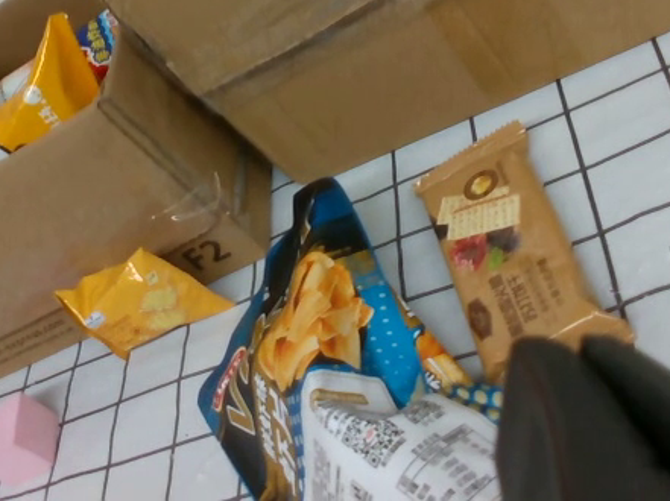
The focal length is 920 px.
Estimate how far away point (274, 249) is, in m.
0.497
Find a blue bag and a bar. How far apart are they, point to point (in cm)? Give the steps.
Blue bag: pixel (328, 349), depth ≈ 37.8 cm
Bar: pixel (503, 252), depth ≈ 41.2 cm
Difference across the image ≈ 9.0 cm
Depth difference = 41.2 - 37.8 = 3.4 cm
Total distance = √(difference across the image² + depth difference²) = √(9.0² + 3.4²) = 9.6 cm
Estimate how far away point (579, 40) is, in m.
0.459
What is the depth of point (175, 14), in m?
0.460
